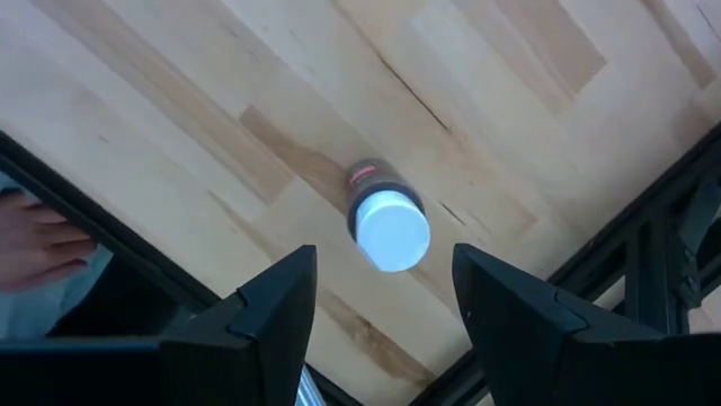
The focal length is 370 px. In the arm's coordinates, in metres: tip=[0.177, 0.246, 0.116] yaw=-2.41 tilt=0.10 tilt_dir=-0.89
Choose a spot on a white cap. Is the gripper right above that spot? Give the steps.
White cap: pixel (391, 223)
Going straight down, the gripper lands at: (387, 234)
Gap right in the image: about 0.002 m
Gap up in the image: about 0.004 m
Image right, in the arm's axes = (cos(yaw), sin(yaw)) = (cos(-2.41), sin(-2.41)) = (-0.744, -0.668)
Image up, in the arm's axes = (-sin(yaw), cos(yaw)) = (0.668, -0.744)
Move = gap right * image right + gap up * image up = 0.002 * (-0.744, -0.668) + 0.004 * (0.668, -0.744) = (0.001, -0.004) m
Target = tip + move = (0.177, 0.246) + (0.001, -0.004) = (0.178, 0.242) m
Distance to move = sqrt(0.001^2 + (-0.004)^2) = 0.004 m
Lined up (within 0.02 m)? 0.004 < 0.02, so yes
